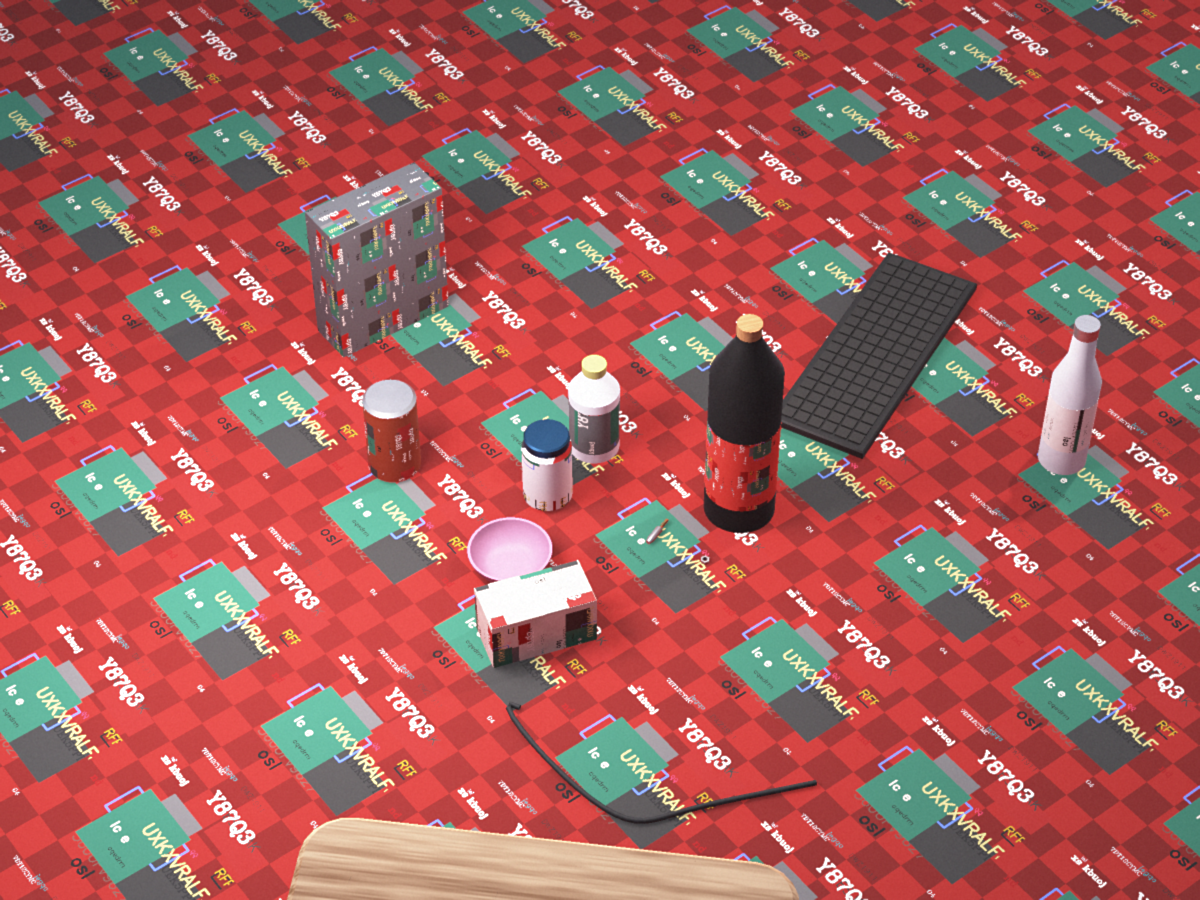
I'd like the distance from the camera to the box seen at (x=536, y=613). Looks like 2.92 m.
Is the bottle seen at (x=1072, y=403) more remote from the camera than point (x=281, y=59)? Write 1 for yes and 0 for no. 0
What depth would a depth sensor at the camera report for the can seen at (x=391, y=430)? The camera is 3.08 m from the can seen at (x=391, y=430).
